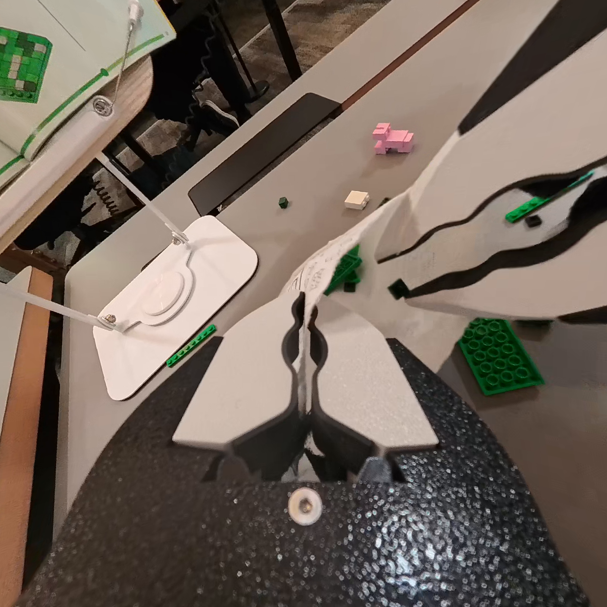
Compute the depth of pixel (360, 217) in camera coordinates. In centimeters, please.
It's roughly 28.7 centimeters from the lens.
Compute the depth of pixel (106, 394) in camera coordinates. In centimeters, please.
It's roughly 31.1 centimeters from the lens.
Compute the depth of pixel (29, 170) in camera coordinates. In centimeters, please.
It's roughly 20.0 centimeters from the lens.
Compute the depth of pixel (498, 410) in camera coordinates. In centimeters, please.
It's roughly 16.6 centimeters from the lens.
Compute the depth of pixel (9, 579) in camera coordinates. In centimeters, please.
It's roughly 21.2 centimeters from the lens.
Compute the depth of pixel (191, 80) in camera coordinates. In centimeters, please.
It's roughly 134.3 centimeters from the lens.
